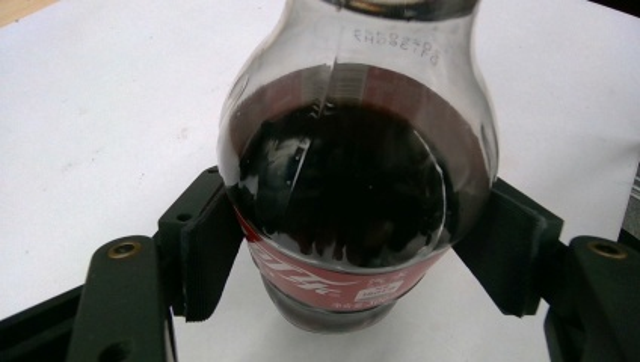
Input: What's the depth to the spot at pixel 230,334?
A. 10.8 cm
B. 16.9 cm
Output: B.
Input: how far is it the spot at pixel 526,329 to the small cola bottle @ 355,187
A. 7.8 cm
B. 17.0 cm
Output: B.
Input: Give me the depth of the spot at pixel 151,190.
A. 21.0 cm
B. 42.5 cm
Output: A.
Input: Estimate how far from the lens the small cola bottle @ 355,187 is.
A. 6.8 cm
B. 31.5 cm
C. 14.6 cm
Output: A.
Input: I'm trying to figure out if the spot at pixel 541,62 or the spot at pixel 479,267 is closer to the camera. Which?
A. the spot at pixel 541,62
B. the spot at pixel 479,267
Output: B.
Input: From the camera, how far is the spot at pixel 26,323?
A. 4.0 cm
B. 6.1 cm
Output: B.
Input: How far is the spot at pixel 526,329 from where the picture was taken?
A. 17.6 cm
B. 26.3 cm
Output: A.
